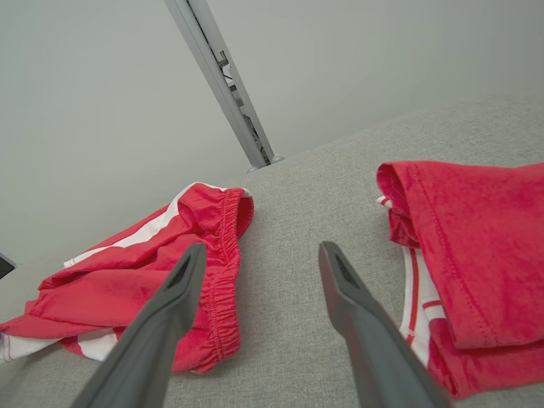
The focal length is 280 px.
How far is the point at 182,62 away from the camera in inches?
23.79

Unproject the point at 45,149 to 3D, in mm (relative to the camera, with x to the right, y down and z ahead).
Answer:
(-585, -142, 692)

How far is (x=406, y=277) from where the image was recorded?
0.192 metres

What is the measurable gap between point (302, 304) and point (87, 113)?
704 mm

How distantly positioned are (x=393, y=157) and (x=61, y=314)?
0.383m

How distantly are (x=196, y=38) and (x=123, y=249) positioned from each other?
0.474 metres

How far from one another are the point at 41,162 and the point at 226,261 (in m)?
0.763

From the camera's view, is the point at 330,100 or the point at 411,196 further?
the point at 330,100

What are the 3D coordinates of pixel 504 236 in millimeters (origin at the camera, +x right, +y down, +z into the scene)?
(124, 17, 150)

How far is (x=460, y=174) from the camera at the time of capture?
17.4 centimetres

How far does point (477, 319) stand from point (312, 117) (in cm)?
59.5

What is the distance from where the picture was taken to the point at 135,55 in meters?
0.593

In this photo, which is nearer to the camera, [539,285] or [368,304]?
[368,304]

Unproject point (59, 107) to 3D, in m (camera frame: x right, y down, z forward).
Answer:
(-0.500, -0.228, 0.642)

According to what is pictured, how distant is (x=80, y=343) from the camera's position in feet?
0.847

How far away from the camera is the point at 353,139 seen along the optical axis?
398 millimetres

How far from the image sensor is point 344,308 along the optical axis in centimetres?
8.1

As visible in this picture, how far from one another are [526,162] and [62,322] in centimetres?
44.3

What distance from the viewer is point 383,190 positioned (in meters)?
0.191

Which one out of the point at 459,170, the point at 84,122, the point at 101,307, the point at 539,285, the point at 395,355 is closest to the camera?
the point at 395,355

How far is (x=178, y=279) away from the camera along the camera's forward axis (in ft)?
0.288

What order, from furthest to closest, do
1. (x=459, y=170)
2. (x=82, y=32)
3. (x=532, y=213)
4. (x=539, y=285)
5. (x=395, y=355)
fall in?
(x=82, y=32), (x=459, y=170), (x=532, y=213), (x=539, y=285), (x=395, y=355)

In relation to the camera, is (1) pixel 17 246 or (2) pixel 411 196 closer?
(2) pixel 411 196
